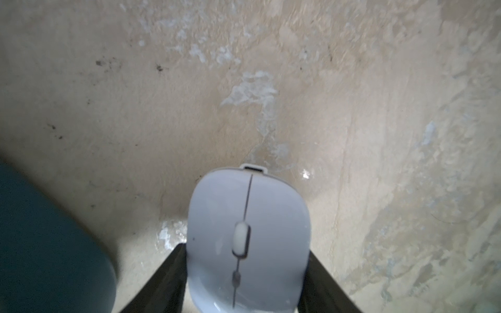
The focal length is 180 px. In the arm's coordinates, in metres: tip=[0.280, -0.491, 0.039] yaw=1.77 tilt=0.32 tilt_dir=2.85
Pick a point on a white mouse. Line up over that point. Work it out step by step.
White mouse: pixel (249, 228)
Going straight down, the gripper lands at: (242, 250)
Error right in the image ≈ 0.000 m
Error up in the image ≈ 0.022 m
Image right, in the arm's axes = (cos(yaw), sin(yaw)) = (cos(1.77), sin(1.77)) = (-0.198, 0.980)
Image up, in the arm's axes = (-sin(yaw), cos(yaw)) = (-0.980, -0.198)
Move = error right × image right + error up × image up = 0.000 × (-0.198, 0.980) + 0.022 × (-0.980, -0.198) = (-0.022, -0.004) m
New position = tip + move = (0.280, -0.491) + (-0.022, -0.004) = (0.258, -0.495) m
Length of the move = √((-0.022)² + (-0.004)²) = 0.022 m
Lined up already (within 0.02 m)? 0.022 ≥ 0.02, so no
